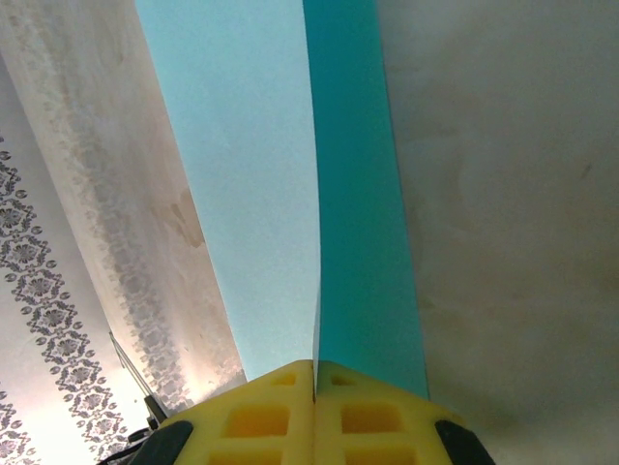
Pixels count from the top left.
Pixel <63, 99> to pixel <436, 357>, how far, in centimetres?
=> About 33.2 centimetres
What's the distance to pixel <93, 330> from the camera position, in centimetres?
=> About 66.5 centimetres
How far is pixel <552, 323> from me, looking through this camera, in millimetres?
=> About 58 millimetres
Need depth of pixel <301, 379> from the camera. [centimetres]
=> About 8.0 centimetres
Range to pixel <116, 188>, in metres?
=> About 0.253 metres
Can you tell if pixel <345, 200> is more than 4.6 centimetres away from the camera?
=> Yes
